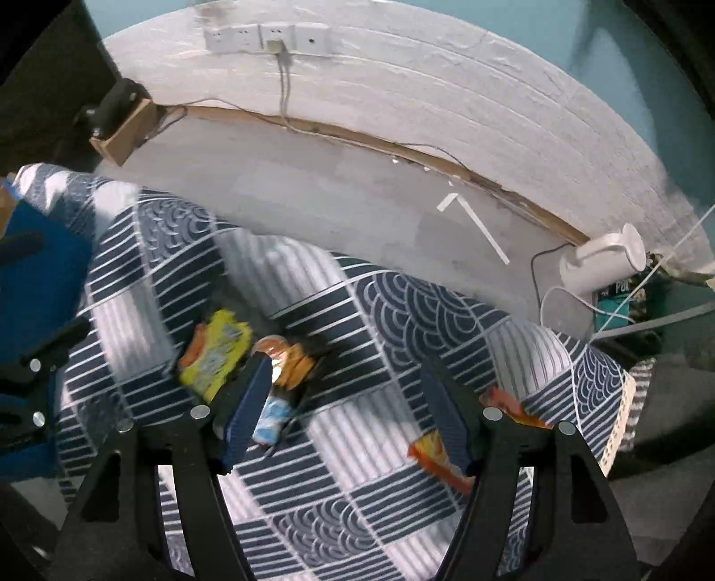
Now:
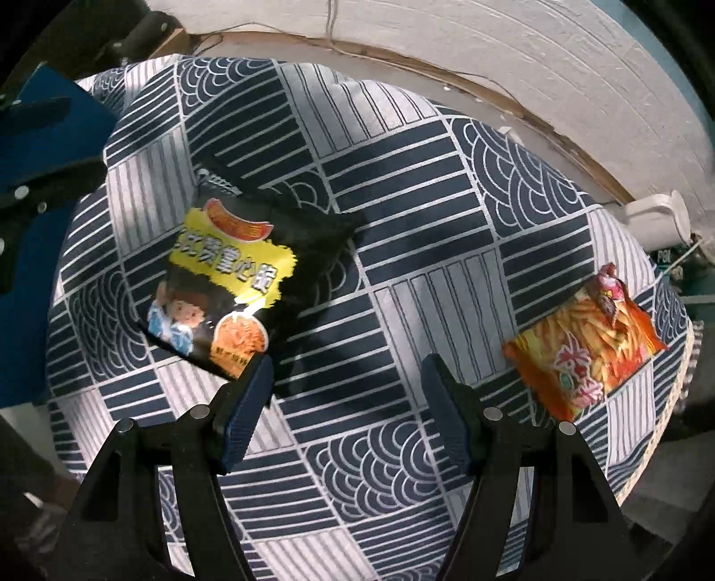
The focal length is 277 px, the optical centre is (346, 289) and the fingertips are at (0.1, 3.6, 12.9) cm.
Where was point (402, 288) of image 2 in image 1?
[323, 415]
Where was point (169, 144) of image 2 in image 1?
[140, 293]
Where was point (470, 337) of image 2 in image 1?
[381, 442]
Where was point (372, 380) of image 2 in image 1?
[313, 473]
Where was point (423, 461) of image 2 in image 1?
[358, 525]
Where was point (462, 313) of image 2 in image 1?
[372, 428]
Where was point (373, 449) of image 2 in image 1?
[321, 517]
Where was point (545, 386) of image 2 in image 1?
[444, 474]
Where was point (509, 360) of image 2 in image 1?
[412, 457]
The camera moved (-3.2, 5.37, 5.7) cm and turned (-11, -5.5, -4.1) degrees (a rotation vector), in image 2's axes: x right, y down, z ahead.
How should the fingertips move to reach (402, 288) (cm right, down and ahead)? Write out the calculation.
Match in image 1: (323, 415)
Lens distortion: too large to triangulate
Depth by eye ~ 14.1 cm
Right of the camera = (x - centre x) * depth / focal length = (402 - 346) * 14.1 / 277 = 2.9 cm
Down from the camera = (y - centre y) * depth / focal length = (288 - 289) * 14.1 / 277 = -0.1 cm
Offset = (right, down, depth) - fingertips = (2.9, -0.1, 14.1) - (0.1, 3.6, 12.9) = (2.8, -3.7, 1.2) cm
Between the fingers? no
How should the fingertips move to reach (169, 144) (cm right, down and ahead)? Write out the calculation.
Match in image 1: (140, 293)
Lens distortion: too large to triangulate
Depth by eye ~ 13.8 cm
Right of the camera ~ -11.9 cm
Down from the camera ~ -9.7 cm
Offset = (right, down, depth) - fingertips = (-11.9, -9.7, 13.8) - (0.1, 3.6, 12.9) = (-12.0, -13.3, 0.9) cm
Between the fingers? no
